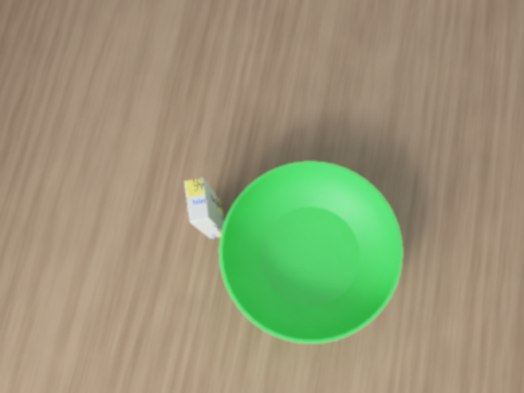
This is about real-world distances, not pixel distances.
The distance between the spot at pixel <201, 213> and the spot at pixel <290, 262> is 102mm.
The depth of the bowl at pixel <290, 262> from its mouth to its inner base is 41mm.
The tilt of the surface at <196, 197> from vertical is 90 deg.
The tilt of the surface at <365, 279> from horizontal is 37 deg.
